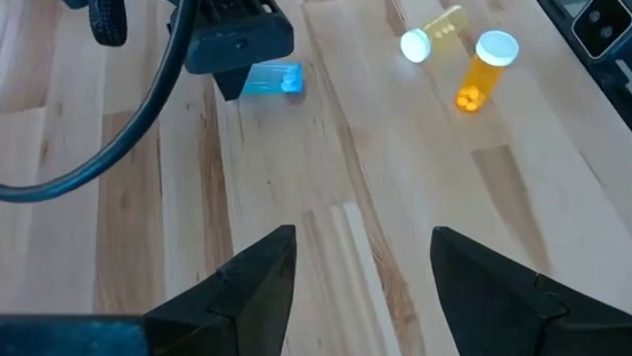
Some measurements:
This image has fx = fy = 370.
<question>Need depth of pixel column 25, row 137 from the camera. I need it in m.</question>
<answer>Approximately 0.293 meters.</answer>
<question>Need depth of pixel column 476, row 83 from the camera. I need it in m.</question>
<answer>Approximately 0.271 meters.</answer>
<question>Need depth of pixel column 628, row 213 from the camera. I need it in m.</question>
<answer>Approximately 0.248 meters.</answer>
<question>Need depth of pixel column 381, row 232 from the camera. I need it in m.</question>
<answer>Approximately 0.248 meters.</answer>
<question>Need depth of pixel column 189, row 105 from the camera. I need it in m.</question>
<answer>Approximately 0.303 meters.</answer>
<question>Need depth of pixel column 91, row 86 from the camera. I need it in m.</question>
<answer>Approximately 0.315 meters.</answer>
